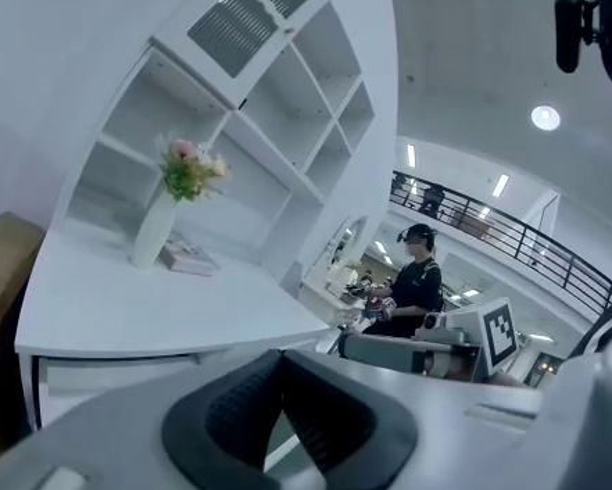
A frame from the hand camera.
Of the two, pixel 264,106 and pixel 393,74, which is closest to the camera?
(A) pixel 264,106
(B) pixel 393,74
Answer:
(A) pixel 264,106
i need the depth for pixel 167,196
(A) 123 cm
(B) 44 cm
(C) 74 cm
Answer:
(B) 44 cm
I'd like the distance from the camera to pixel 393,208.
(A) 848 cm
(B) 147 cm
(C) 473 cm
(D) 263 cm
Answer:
(C) 473 cm
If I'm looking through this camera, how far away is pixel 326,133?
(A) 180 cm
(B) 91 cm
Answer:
(B) 91 cm
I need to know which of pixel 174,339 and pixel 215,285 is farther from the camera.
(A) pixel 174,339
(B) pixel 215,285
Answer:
(B) pixel 215,285
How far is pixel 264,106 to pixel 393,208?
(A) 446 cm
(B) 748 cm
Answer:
(A) 446 cm
